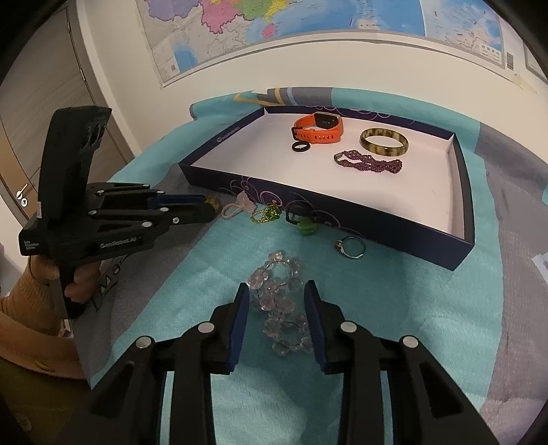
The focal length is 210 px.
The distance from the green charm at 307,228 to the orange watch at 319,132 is 5.5 inches.
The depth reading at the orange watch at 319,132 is 8.8 inches.
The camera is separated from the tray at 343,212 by 5.4 inches.
